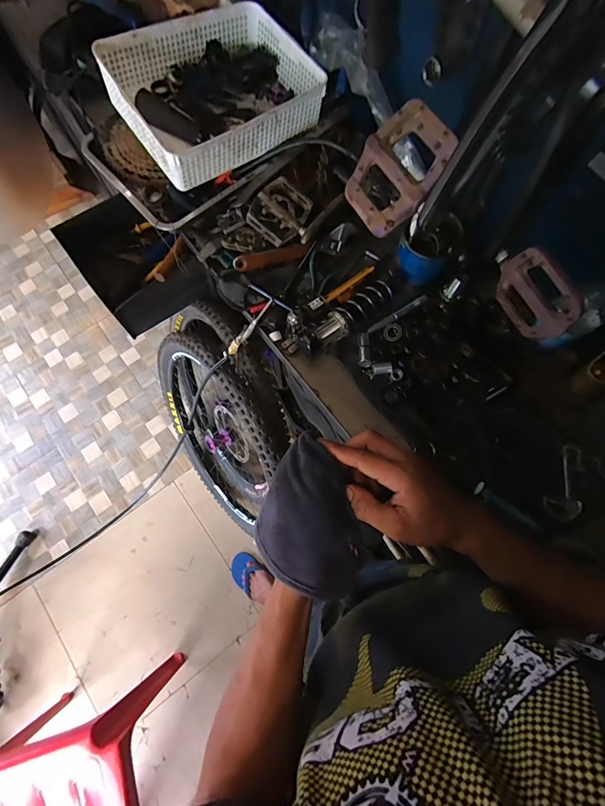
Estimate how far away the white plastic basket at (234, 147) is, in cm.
66.2
